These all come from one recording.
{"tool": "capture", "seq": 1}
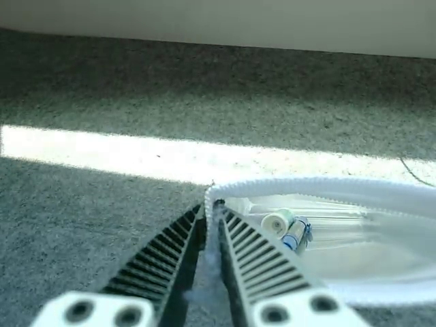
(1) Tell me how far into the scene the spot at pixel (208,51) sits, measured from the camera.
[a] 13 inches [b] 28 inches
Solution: a
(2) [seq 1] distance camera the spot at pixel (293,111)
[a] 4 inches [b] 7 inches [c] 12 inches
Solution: c
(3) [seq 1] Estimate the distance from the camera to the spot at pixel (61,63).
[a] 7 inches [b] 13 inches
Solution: b
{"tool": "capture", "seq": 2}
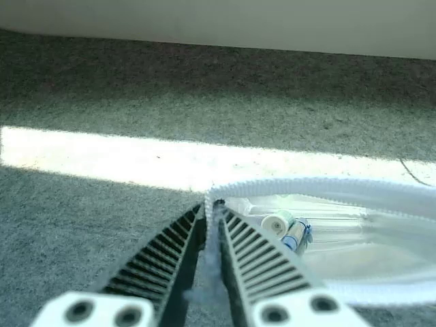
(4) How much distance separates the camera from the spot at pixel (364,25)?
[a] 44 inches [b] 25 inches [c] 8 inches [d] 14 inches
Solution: d
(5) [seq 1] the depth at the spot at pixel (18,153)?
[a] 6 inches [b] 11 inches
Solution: b
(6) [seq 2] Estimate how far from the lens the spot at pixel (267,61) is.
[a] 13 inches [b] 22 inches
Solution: a
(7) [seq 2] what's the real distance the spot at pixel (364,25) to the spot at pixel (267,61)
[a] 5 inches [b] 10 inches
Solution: a
